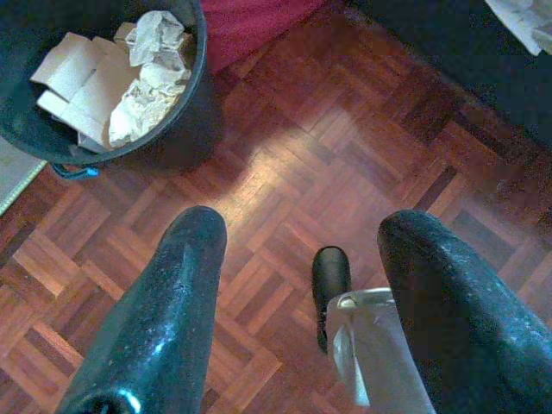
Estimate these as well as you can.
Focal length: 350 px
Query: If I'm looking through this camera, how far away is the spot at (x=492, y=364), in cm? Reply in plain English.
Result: Relative to the camera, the spot at (x=492, y=364) sits at a depth of 5.7 centimeters.
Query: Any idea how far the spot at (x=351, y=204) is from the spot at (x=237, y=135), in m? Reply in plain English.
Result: A string stretched from the spot at (x=351, y=204) to the spot at (x=237, y=135) would measure 0.258 meters.
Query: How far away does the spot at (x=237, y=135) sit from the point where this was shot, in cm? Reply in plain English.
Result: The z-distance from the camera to the spot at (x=237, y=135) is 68.3 centimeters.
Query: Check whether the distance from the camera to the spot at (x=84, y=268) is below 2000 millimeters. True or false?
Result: True.
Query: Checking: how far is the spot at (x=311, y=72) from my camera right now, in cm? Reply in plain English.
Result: Measured from the camera, the spot at (x=311, y=72) is 69.0 centimeters away.
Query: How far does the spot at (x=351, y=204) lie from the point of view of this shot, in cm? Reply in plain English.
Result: The z-distance from the camera to the spot at (x=351, y=204) is 65.9 centimeters.
